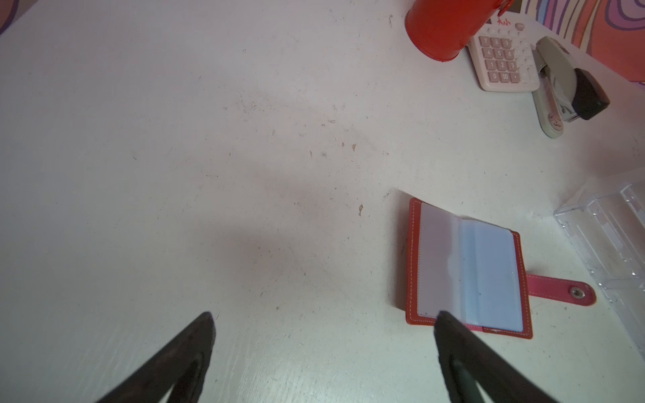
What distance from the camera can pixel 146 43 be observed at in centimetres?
20.9

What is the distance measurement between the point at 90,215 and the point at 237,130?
0.124 m

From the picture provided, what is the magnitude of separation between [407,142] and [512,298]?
0.189 m

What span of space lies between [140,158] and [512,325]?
0.373 meters

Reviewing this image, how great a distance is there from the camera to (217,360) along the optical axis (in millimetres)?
162

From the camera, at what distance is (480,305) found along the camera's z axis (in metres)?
0.222

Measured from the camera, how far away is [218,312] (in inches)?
6.68

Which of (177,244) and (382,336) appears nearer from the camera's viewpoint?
(177,244)

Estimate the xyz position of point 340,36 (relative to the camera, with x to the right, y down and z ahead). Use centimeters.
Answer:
(2.0, -18.8, 27.8)

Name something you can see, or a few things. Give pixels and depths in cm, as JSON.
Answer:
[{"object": "holder", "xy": [468, 269], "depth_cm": 22.9}]

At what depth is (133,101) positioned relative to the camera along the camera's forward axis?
193mm

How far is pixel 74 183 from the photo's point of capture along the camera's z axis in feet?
0.547

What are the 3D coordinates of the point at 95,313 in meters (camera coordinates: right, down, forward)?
(-0.154, 0.072, 0.151)

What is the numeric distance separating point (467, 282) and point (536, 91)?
0.324 m

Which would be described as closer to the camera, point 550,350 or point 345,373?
point 345,373

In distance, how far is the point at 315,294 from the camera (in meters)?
0.191

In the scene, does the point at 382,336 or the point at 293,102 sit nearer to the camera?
the point at 382,336

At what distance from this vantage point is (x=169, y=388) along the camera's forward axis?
6.9 cm
